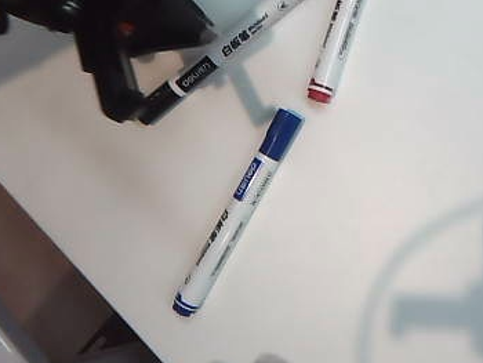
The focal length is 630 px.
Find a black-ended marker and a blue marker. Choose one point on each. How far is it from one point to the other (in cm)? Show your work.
Black-ended marker: at (225, 48), depth ≈ 40.8 cm
Blue marker: at (286, 123), depth ≈ 39.1 cm
Difference in the image plane ≈ 6.3 cm
Depth difference = 40.8 - 39.1 = 1.7 cm
Straight-line distance = √(difference in the image plane² + depth difference²) = √(6.3² + 1.7²) = 6.5 cm
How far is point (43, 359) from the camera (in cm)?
45.0
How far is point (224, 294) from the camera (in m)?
0.401
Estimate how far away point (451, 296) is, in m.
0.368
